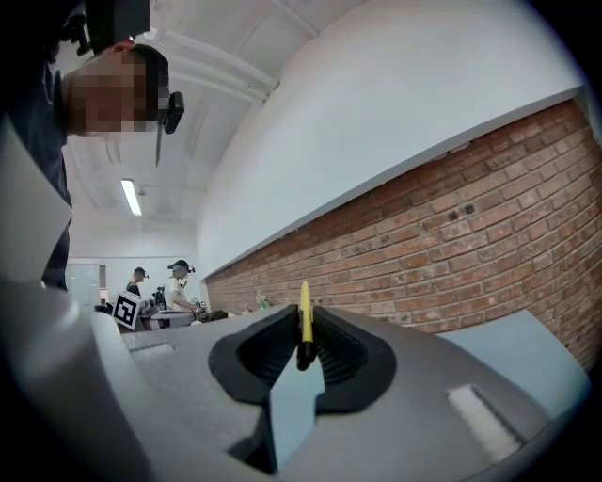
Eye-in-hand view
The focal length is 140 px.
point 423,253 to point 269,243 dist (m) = 0.97
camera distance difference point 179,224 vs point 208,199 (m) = 0.75
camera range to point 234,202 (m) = 1.30
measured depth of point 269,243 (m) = 1.10
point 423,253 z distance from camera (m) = 0.44
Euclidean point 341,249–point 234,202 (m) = 1.14
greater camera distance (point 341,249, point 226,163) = point 226,163
